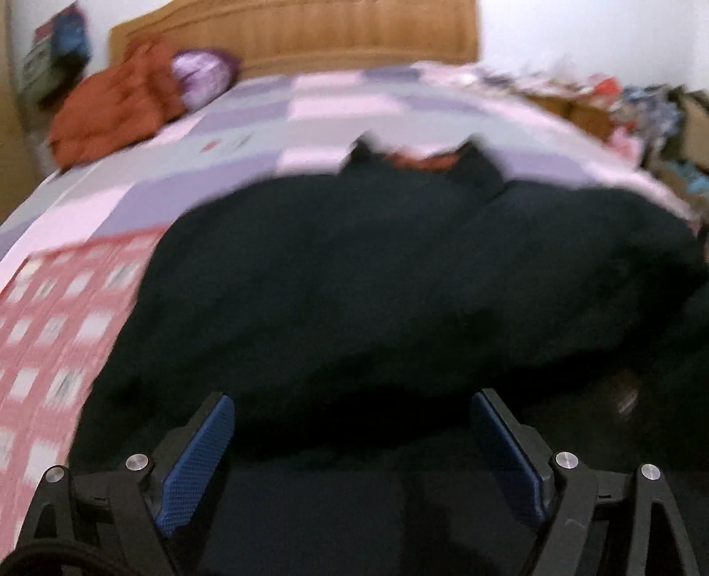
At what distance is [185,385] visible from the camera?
155mm

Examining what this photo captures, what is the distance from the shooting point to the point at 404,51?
4.021 ft

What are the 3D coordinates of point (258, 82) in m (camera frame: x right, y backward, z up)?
(-0.436, -1.185, 0.959)

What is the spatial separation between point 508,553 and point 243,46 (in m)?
1.720

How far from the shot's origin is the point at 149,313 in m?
0.175

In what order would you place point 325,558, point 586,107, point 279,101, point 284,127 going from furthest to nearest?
point 586,107
point 279,101
point 284,127
point 325,558

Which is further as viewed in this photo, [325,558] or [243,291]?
[243,291]

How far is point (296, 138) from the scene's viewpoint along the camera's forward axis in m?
0.577

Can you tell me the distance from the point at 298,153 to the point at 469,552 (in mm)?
554

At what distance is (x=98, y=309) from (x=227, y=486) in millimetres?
254

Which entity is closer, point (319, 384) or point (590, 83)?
point (319, 384)

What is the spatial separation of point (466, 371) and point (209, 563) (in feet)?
0.507

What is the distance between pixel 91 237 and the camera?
365 mm

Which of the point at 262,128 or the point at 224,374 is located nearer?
the point at 224,374

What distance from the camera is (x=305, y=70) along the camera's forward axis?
1.239 metres

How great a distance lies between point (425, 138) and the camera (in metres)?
0.564

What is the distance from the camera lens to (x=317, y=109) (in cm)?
77.3

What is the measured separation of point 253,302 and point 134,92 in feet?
3.437

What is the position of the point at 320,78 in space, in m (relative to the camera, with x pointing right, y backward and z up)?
(-0.152, -1.158, 0.927)

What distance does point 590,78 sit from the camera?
138.2cm

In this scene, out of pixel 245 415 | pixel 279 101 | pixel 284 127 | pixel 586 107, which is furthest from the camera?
pixel 586 107

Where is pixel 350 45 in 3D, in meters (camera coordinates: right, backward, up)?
(-0.028, -1.188, 1.163)

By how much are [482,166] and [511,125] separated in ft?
1.706
